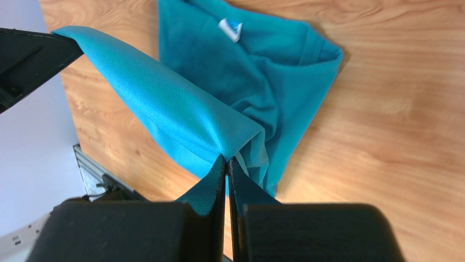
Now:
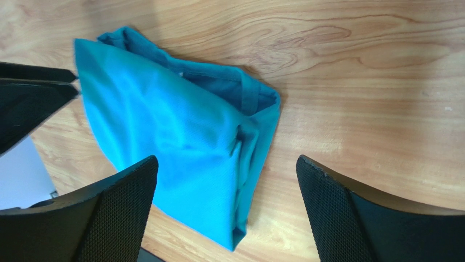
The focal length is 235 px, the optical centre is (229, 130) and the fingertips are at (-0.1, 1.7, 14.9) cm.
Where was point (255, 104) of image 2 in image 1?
[315, 59]
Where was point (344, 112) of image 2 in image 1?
[425, 68]
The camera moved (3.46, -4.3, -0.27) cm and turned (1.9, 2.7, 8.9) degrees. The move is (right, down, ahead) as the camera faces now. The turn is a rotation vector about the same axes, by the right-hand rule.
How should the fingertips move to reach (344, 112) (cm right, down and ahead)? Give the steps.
In image 1: (425, 68)
Lens distortion: small
Without the rotation = (425, 68) rotated by (-1.9, -2.7, -8.9) degrees = (395, 51)
Shift in y = 51 - 112 = -61 px
Pixels from centre = 51 - 130 = -79 px
Depth = (focal length * move down - pixels from centre * move ahead) / shift = (235 * (-4.3) - (-79) * (-0.27)) / (-61) = (-1010.5 - 21.33) / (-61) = -1031.83 / (-61) = 16.9 cm
Right of the camera = (x - centre x) * depth / focal length = (344 - 229) * 16.9 / 235 = 8.3 cm
Down from the camera = (y - centre y) * depth / focal length = (112 - 130) * 16.9 / 235 = -1.3 cm
Offset = (right, down, depth) - fingertips = (8.3, -1.3, 16.9) - (-0.1, 1.7, 14.9) = (8.4, -3.0, 2.0) cm
Between the fingers? no
